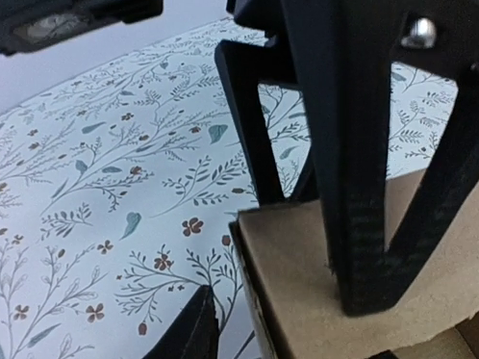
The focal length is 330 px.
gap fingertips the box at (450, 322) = 54 mm
